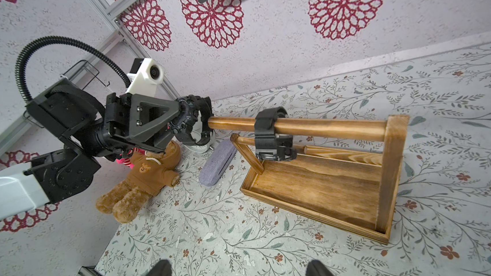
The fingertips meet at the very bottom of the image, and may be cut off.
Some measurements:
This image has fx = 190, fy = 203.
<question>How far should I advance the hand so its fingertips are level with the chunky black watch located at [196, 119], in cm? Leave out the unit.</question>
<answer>22.0</answer>
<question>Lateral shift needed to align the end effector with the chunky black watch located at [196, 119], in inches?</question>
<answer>left: 2.6</answer>
